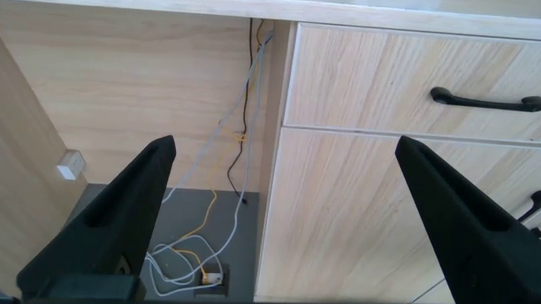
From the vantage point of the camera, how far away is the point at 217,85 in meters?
0.914

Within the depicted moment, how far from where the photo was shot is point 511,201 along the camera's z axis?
1.576 ft

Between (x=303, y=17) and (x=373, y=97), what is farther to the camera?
(x=373, y=97)

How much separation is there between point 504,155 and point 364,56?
255mm

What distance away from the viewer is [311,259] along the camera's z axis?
2.124ft

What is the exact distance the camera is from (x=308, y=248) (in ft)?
2.007

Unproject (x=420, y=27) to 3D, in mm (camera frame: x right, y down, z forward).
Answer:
(138, -115, 287)

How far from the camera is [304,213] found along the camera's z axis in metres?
0.520

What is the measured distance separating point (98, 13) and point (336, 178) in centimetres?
74.2

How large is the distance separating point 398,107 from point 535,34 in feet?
0.424

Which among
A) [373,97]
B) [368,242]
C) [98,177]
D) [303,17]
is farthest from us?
[98,177]

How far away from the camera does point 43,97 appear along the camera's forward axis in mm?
967

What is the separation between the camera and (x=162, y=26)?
0.796m

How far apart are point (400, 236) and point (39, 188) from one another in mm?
1097

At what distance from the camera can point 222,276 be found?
1.043m

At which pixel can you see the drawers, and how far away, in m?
(408, 72), 0.320 m

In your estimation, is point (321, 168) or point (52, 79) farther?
point (52, 79)

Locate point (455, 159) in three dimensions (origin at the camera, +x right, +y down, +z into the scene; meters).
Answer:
(0.248, 0.011, 0.414)
